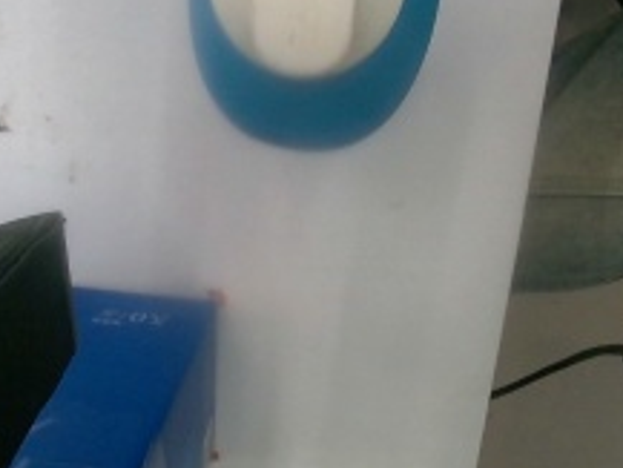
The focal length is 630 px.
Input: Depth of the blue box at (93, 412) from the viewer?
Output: 22.3 cm.
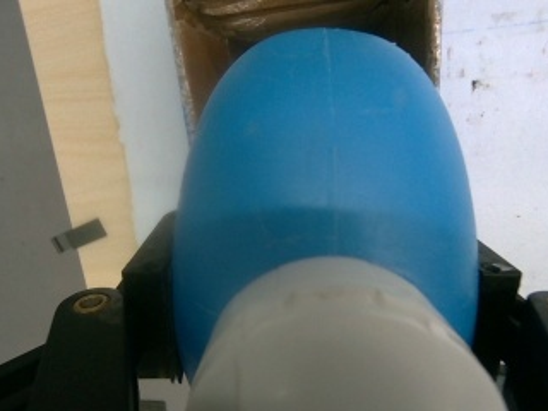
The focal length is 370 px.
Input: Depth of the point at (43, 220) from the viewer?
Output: 109.7 cm.
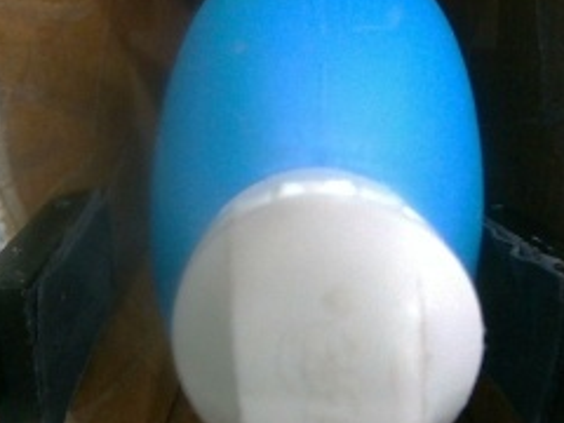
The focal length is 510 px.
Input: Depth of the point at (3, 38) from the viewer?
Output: 7.9 cm.
